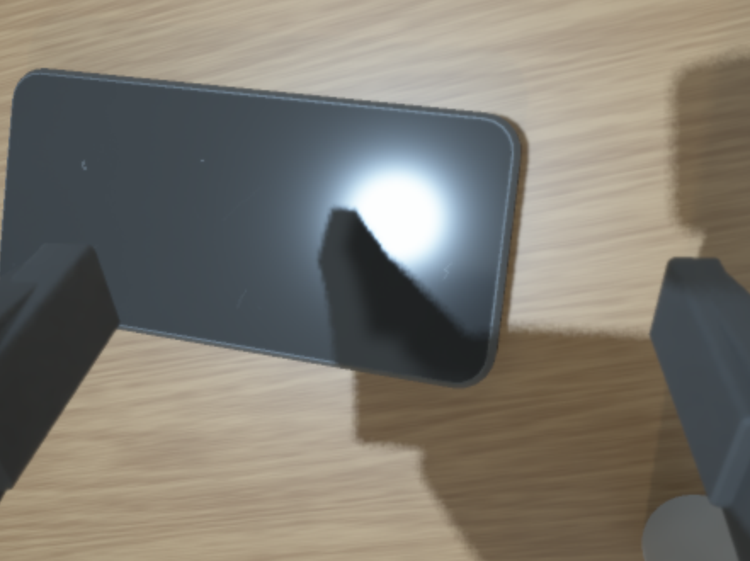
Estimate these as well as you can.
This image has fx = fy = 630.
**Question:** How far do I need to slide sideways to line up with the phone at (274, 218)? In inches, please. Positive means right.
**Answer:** -1.4

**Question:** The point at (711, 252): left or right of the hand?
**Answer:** right

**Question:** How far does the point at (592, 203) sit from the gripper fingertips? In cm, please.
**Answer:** 7.6

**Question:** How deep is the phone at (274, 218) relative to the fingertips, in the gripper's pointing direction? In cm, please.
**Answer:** 6.0

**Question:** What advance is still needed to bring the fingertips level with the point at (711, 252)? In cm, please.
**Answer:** 4.9

